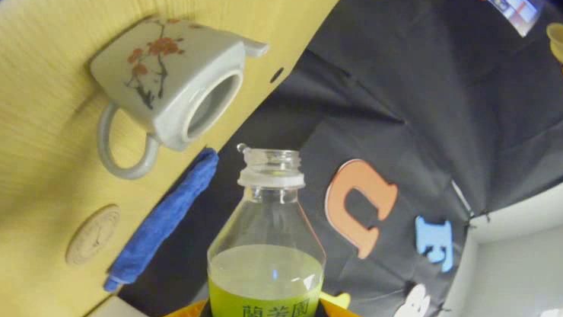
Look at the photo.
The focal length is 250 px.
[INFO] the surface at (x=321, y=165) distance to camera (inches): 31.6
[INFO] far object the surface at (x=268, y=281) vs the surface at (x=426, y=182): surface at (x=426, y=182)
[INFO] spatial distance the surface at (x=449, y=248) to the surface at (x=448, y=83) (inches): 37.7
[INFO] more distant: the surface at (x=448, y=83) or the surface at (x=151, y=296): surface at (x=448, y=83)
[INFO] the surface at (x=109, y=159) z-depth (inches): 3.9
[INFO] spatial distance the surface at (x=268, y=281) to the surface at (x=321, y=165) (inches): 28.4
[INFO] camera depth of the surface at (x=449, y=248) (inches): 40.3
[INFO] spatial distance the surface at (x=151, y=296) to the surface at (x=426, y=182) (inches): 48.4
